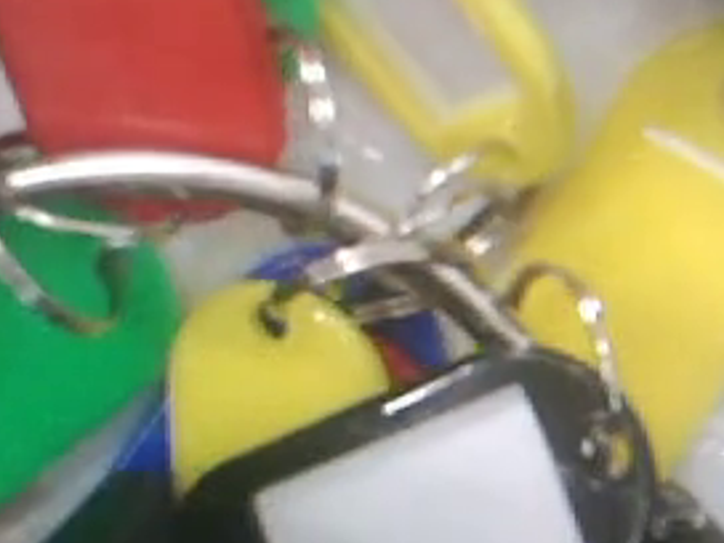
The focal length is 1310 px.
Checking: how far is the spot at pixel (200, 65) from my camera right now?
A) 9.4 cm
B) 40.7 cm
C) 15.3 cm
D) 24.9 cm
A) 9.4 cm
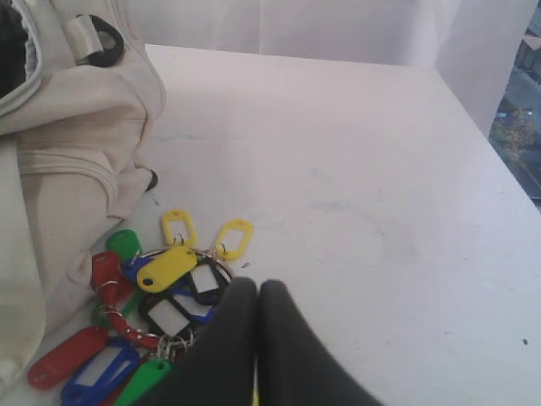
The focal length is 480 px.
Checking: how far is the spot at pixel (272, 263) from my camera right now?
A) 35.6 cm
B) 54.7 cm
A) 35.6 cm
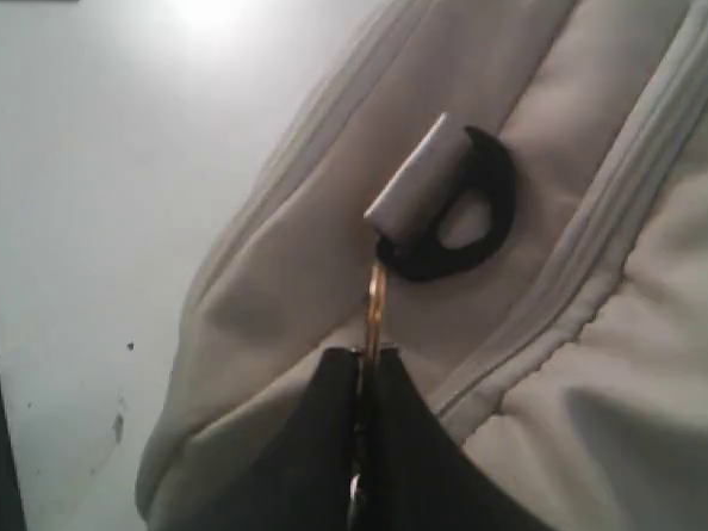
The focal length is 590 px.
Checking: how far is the spot at pixel (489, 487) from my camera right now?
A) 2.9 cm
B) 7.6 cm
C) 4.7 cm
D) 1.8 cm
B) 7.6 cm
